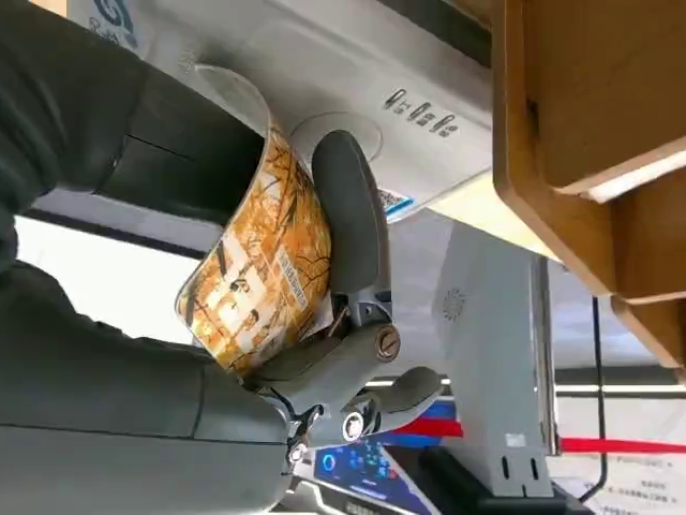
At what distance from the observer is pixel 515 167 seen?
0.080 m

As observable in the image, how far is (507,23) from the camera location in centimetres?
9.1

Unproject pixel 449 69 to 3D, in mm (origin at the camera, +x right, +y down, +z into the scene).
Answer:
(27, -48, 118)

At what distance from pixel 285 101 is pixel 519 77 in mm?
65

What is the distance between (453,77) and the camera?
0.390 feet

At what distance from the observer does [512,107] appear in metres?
0.085

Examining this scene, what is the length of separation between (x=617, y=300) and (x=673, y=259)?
0.49 inches

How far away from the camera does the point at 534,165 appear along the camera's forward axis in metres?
0.082

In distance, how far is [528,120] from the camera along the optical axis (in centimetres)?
8.5

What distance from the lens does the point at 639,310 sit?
3.63 inches

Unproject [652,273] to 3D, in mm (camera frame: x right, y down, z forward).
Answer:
(56, 3, 84)

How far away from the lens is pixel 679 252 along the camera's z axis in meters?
0.081

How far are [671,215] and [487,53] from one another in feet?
0.211

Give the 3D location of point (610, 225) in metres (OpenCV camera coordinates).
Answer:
(0.054, -0.006, 0.093)

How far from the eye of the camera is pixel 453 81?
119mm
